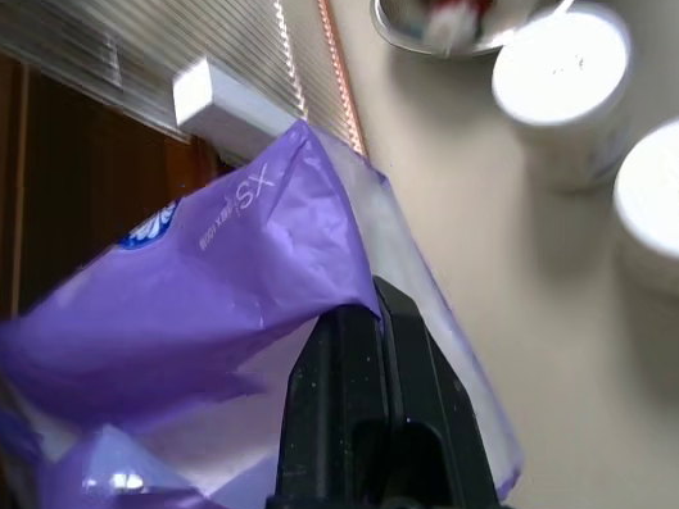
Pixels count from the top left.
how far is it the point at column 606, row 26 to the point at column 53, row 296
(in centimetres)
About 23.8 cm apart.
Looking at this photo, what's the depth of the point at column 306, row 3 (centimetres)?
The camera is 39.2 cm from the point at column 306, row 3.
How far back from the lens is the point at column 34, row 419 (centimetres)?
Maybe 14.6 cm.
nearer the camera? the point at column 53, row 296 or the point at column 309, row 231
It looks like the point at column 309, row 231 is nearer.
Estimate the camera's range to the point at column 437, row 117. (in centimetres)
33.7 cm.
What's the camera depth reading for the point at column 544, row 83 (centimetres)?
Depth: 22.4 cm.
